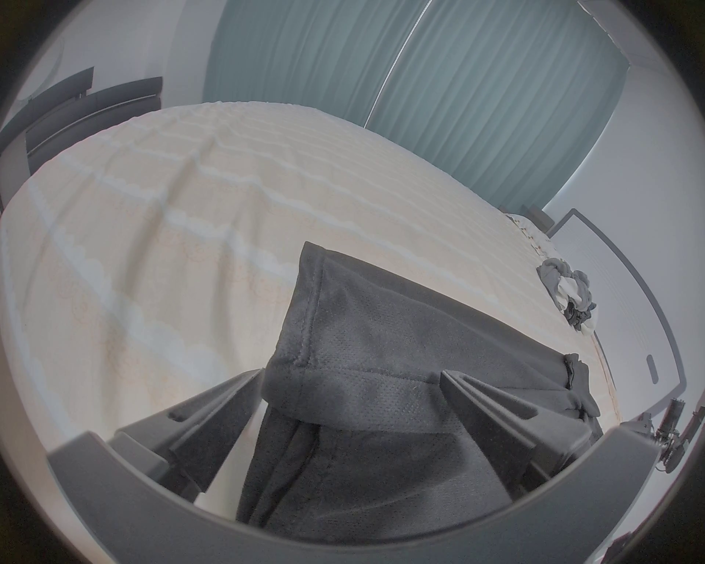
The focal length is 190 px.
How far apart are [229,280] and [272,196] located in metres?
0.10

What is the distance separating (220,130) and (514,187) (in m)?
1.97

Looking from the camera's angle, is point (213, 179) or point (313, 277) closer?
point (313, 277)

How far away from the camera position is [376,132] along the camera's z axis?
1220 millimetres

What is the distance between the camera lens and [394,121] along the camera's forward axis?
113.3cm

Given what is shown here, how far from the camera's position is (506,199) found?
1.30 m

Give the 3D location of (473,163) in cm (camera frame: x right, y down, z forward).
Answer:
(95.6, -93.9, 119.1)

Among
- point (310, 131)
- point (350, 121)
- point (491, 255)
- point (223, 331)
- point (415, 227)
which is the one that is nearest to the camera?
point (223, 331)

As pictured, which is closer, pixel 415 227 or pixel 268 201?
pixel 268 201

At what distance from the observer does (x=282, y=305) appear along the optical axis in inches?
4.14

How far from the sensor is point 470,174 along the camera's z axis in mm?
1260

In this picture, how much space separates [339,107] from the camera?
1.13 meters

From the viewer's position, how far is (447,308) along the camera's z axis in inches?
5.65

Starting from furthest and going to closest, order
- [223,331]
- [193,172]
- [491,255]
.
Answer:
[491,255], [193,172], [223,331]

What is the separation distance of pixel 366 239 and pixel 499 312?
0.614 ft

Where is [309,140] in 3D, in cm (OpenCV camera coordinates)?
(-8.7, -28.9, 32.7)

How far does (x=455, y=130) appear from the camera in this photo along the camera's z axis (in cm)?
106.7

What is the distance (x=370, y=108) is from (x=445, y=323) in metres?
1.63

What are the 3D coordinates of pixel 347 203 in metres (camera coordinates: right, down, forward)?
(-0.005, -0.087, 0.202)

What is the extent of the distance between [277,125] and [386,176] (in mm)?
278

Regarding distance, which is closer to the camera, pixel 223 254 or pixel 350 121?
pixel 223 254

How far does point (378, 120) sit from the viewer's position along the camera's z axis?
3.789ft
